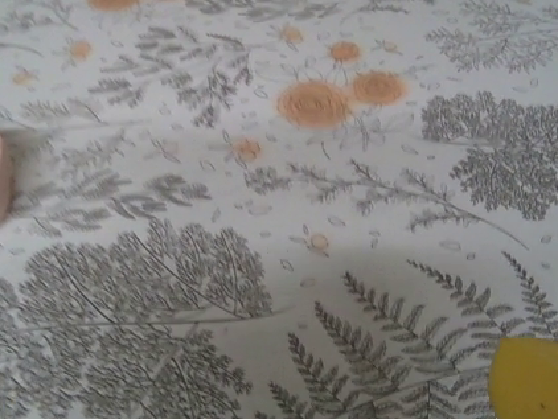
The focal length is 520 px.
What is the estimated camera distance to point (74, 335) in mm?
206

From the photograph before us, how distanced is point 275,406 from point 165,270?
7.3 cm

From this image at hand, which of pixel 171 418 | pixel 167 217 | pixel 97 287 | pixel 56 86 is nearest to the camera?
pixel 171 418

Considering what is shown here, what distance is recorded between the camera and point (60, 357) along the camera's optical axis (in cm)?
20.0

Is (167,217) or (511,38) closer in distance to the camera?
(167,217)

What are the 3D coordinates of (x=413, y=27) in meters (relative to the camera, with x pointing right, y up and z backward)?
(0.090, 0.123, -0.348)

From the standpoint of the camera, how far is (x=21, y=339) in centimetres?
20.3

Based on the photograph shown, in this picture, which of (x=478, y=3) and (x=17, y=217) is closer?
(x=17, y=217)

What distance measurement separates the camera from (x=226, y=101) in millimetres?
295

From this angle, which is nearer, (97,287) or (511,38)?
(97,287)

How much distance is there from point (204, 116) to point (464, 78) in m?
0.158

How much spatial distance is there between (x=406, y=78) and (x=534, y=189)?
3.83 inches

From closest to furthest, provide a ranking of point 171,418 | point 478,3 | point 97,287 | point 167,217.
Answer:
point 171,418 → point 97,287 → point 167,217 → point 478,3

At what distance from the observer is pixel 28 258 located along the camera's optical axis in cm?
22.6

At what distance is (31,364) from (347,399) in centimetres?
12.2

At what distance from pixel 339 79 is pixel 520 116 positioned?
0.102 m

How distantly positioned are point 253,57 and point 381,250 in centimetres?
15.4

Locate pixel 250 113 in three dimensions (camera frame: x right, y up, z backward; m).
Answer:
(-0.016, 0.055, -0.290)

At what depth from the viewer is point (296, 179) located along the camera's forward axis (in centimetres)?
26.2

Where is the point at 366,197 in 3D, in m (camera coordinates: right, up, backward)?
(0.042, 0.006, -0.257)

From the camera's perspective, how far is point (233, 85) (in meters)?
0.305

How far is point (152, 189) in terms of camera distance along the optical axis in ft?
0.831

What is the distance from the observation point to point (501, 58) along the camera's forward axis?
32.9 cm
